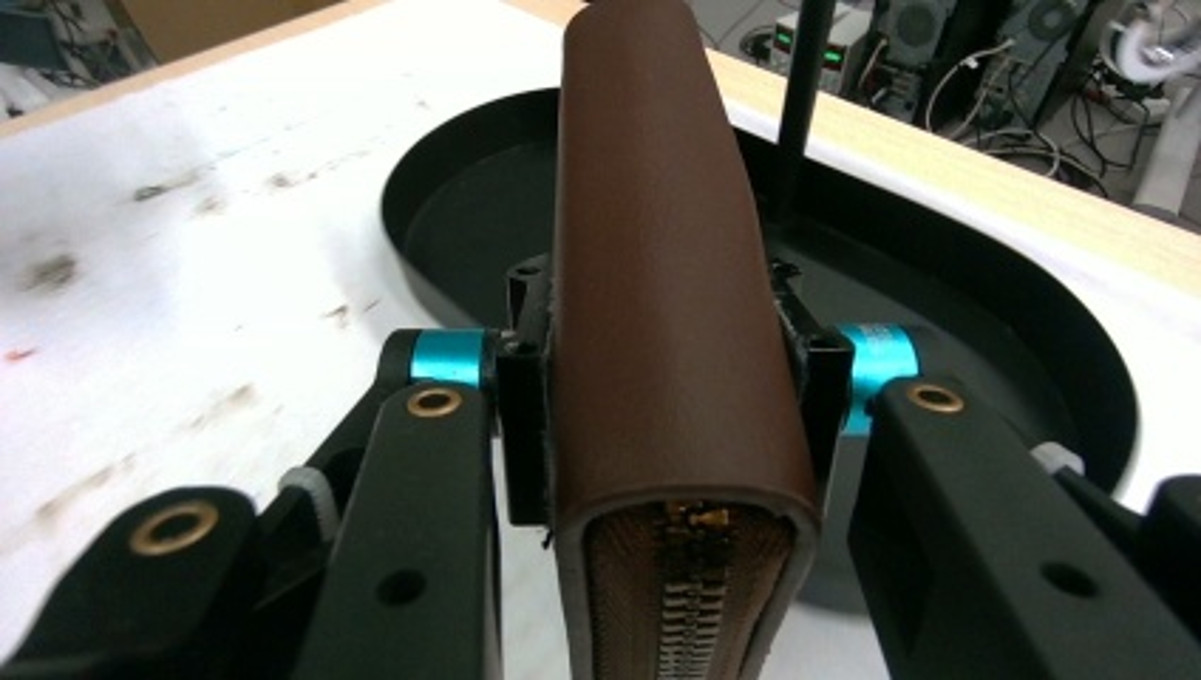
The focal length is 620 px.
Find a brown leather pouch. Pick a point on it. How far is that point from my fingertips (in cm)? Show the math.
Where the fingertips would meet: pixel (648, 375), depth ~ 11.2 cm
Brown leather pouch: pixel (686, 517), depth ~ 7.6 cm
Ahead = object depth - fingertip depth = 7.6 - 11.2 = -3.6 cm
Right of the fingertips ~ 0.2 cm
Down from the fingertips ~ 1.5 cm
Total distance = sqrt(ahead**2 + right**2 + down**2) = sqrt((-3.6)**2 + 0.2**2 + 1.5**2) = 3.9 cm
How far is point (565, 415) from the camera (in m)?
0.08
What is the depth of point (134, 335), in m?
0.26
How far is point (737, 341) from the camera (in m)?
0.08
